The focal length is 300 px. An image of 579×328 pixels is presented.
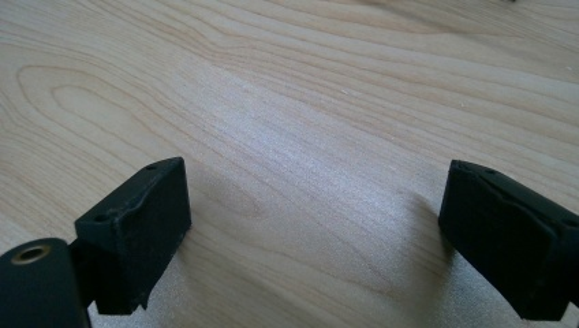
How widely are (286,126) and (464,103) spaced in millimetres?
75

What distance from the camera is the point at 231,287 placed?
9.2cm

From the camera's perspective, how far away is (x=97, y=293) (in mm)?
62

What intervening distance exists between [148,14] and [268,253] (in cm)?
13.1

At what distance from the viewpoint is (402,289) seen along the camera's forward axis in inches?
3.59

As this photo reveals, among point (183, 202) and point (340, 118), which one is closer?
point (183, 202)

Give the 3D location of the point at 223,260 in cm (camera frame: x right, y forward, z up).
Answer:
(-2.1, 9.5, -3.1)

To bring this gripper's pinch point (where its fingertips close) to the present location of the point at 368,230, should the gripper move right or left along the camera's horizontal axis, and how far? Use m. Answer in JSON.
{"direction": "right", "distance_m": 0.018}

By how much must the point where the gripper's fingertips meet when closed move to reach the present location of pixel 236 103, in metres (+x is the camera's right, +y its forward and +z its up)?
(-0.030, 0.010, 0.031)

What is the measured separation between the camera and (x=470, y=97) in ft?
0.404

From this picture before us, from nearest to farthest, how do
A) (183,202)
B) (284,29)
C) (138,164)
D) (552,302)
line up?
(552,302), (183,202), (138,164), (284,29)

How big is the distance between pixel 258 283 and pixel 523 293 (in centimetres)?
6.7

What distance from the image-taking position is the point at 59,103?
0.402 feet

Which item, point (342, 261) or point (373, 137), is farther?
point (373, 137)

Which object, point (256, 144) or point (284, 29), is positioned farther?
point (284, 29)

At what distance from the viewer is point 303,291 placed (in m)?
0.091

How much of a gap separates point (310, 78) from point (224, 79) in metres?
0.037

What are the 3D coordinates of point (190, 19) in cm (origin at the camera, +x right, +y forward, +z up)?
(-4.8, 14.4, 7.0)

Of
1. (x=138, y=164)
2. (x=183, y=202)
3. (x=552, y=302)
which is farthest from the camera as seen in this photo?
(x=138, y=164)

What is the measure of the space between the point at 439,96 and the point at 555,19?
0.081 meters

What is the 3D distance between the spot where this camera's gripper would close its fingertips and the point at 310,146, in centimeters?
1.3

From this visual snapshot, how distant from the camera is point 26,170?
10.9cm

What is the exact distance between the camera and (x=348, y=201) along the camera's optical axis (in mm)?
104

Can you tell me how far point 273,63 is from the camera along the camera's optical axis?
132 millimetres

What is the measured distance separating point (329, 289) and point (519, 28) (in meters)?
0.152

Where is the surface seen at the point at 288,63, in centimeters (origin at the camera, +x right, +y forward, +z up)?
(0.0, 13.2, 4.4)

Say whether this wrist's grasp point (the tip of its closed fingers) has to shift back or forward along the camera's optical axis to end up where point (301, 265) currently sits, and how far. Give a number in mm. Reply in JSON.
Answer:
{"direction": "back", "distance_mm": 18}
